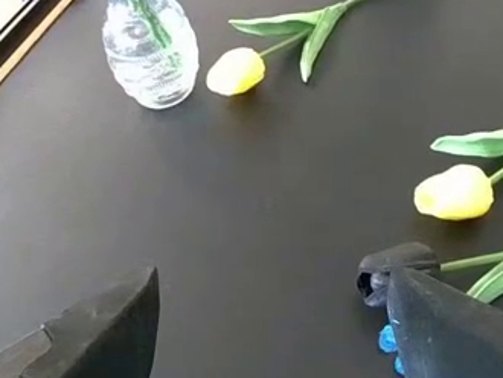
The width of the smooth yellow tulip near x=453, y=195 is 4.4cm.
